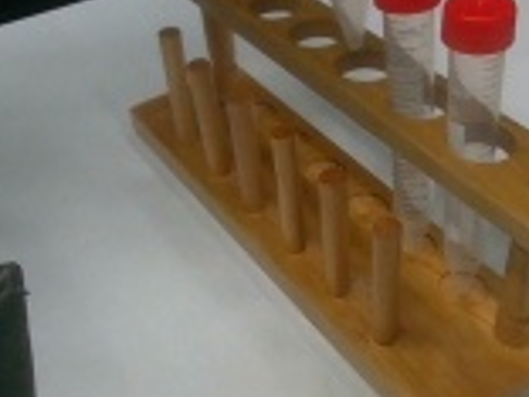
Please tell me the depth of the wooden rack seen at 395,184 as seen from the camera. Use mm. Answer: 281
From where this photo was taken, how far away is point 398,21? Use mm. Answer: 232
What's the distance from my viewpoint to point 510,144? Use mm. Answer: 240
Looking at this photo, is point 96,72 farther from the camera than point 225,18? Return a boolean. Answer: true
Find the distance between the wooden rack seen at 395,184 and point 239,293. Use mm. Answer: 82
Estimate the camera's range to point 140,93. Use mm. Answer: 433
depth of point 239,293
Use mm. Answer: 312
So how far is point 140,93 from point 86,327? Use mm. Answer: 171
